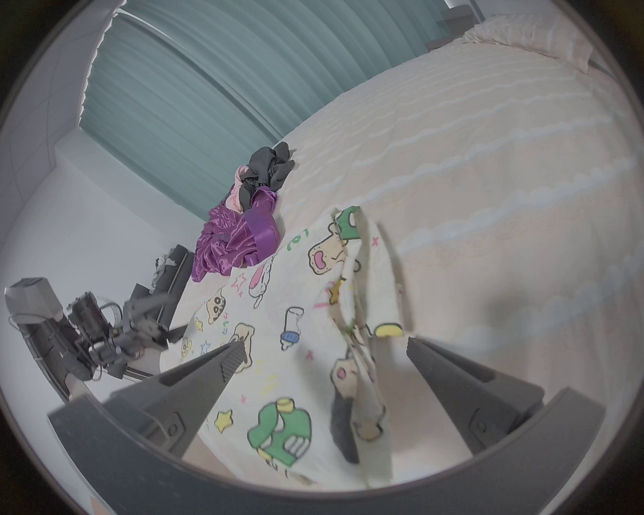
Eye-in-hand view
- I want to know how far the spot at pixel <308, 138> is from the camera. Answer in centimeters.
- 54.0cm
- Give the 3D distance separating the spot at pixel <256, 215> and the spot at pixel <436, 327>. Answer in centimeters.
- 26.8cm
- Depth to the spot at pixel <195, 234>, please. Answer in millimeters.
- 1916mm
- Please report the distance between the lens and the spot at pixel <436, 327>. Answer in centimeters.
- 8.8cm
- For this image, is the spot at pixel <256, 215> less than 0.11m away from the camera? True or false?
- False
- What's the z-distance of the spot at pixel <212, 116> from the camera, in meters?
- 1.055m
